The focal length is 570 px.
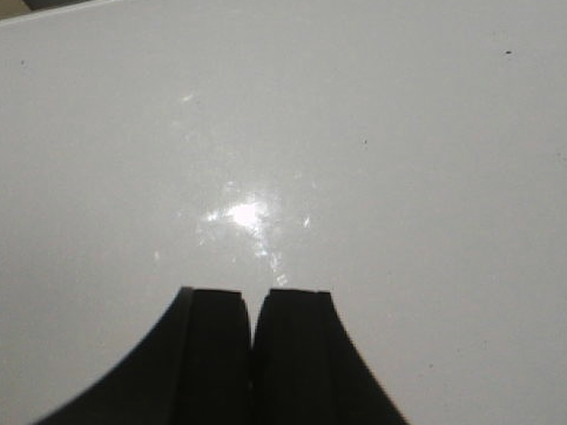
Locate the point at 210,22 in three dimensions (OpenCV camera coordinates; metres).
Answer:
(-0.078, -0.204, 0.615)

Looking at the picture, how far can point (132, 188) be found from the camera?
0.54 m

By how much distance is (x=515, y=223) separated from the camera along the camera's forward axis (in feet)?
1.61

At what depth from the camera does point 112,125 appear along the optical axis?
57.4 cm

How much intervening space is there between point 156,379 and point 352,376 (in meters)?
0.03

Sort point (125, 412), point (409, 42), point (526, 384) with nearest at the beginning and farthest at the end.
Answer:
point (125, 412) → point (526, 384) → point (409, 42)

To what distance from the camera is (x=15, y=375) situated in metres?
0.48

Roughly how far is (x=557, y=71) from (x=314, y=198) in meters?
0.26

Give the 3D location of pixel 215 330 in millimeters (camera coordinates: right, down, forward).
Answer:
(-12, 20, 100)

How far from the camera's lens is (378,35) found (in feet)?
1.92

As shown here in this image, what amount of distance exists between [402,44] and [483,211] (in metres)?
0.19

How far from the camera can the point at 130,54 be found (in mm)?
609

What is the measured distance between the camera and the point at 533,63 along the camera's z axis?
55.3 centimetres

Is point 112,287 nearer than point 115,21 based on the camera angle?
Yes

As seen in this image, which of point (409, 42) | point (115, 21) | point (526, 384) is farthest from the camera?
point (115, 21)

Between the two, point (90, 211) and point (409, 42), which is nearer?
point (90, 211)

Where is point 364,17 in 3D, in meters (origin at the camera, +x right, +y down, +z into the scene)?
(0.083, -0.202, 0.597)

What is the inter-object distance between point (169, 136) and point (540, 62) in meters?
0.36

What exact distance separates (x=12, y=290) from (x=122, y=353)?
125 millimetres

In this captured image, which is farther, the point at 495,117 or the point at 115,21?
the point at 115,21

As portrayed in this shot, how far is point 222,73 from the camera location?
1.925 feet

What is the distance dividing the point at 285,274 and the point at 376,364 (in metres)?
0.10

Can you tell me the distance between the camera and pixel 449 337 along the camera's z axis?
1.509ft
